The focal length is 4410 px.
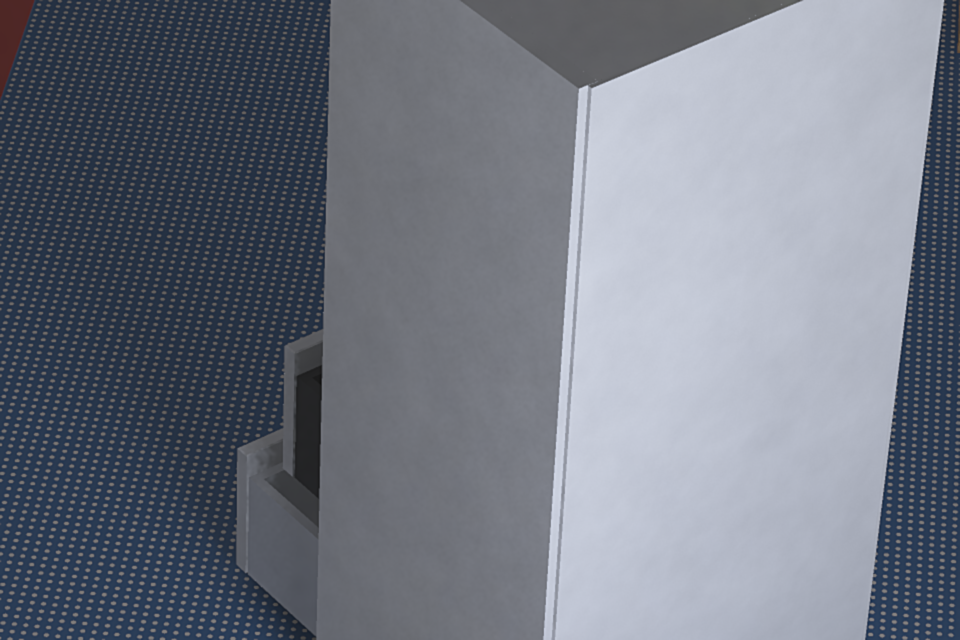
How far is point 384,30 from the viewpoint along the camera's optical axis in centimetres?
284.5

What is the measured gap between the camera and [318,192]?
3.746m

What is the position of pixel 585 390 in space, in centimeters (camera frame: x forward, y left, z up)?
(284.1, -6.8, -4.5)

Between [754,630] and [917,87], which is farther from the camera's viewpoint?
[754,630]

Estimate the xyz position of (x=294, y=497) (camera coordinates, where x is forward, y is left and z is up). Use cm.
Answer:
(330.4, 13.9, -13.3)

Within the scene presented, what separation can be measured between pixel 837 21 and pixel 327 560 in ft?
2.003

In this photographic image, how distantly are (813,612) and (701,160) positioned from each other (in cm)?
47.8

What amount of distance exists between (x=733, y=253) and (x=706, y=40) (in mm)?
186

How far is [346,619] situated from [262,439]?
173mm

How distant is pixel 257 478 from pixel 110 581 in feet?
0.509

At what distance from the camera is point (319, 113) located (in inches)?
151.17

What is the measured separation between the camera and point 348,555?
3.139m

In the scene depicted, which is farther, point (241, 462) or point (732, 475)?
point (241, 462)

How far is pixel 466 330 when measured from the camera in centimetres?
289.7

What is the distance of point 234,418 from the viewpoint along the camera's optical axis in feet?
11.481

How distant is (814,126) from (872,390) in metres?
0.268

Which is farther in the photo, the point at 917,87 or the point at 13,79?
the point at 13,79

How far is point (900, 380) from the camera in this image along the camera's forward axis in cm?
357.2

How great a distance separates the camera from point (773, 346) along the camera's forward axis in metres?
2.948

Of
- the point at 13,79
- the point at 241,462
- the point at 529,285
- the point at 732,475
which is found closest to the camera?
the point at 529,285

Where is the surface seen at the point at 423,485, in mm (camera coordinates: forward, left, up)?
(3016, 39, -113)

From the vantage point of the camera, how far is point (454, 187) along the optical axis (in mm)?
2845

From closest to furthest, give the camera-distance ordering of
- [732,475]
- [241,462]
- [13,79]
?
[732,475], [241,462], [13,79]
